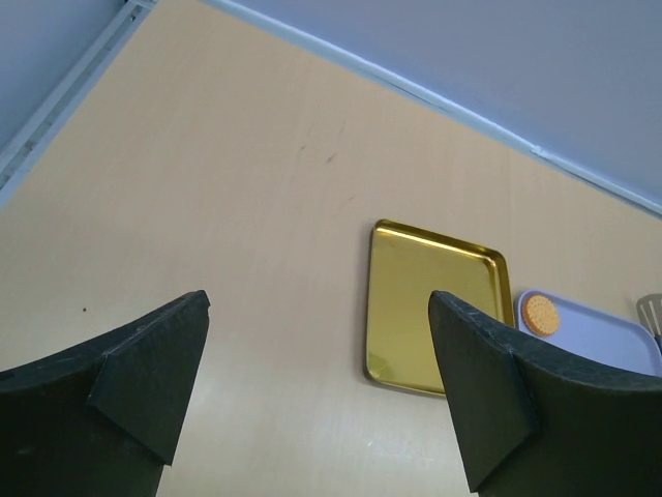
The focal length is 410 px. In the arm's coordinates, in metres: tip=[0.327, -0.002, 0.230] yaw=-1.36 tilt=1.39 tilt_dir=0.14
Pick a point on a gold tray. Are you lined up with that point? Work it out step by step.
Gold tray: pixel (415, 261)
Where the gripper would land if lowered straight down: (237, 393)
Error right in the picture ≈ 0.179 m
Error up in the picture ≈ 0.147 m
Picture right, in the arm's axes = (cos(yaw), sin(yaw)) = (cos(-1.36), sin(-1.36)) = (0.209, -0.978)
Picture up, in the arm's axes = (-sin(yaw), cos(yaw)) = (0.978, 0.209)
Move = error right · picture right + error up · picture up = 0.179 · (0.209, -0.978) + 0.147 · (0.978, 0.209) = (0.181, -0.144) m
Goal = tip + move = (0.327, -0.002) + (0.181, -0.144) = (0.508, -0.146) m
Distance to move = √(0.181² + (-0.144)²) = 0.231 m
Lined up (within 0.02 m)? 0.231 ≥ 0.02, so no
